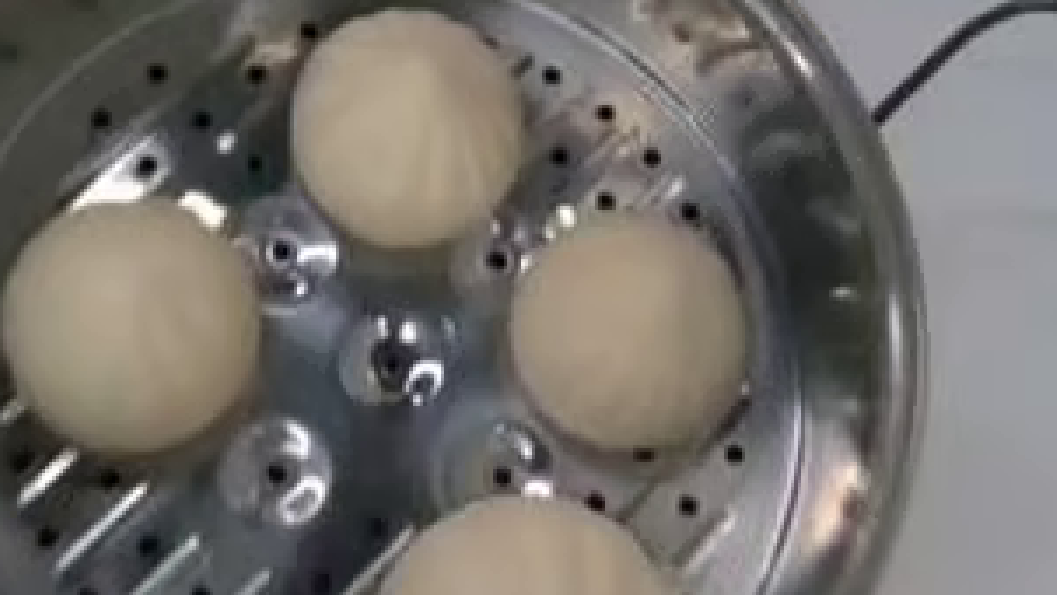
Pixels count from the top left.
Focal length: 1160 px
A gripper closing on the others needs an opening of about 0.07m.
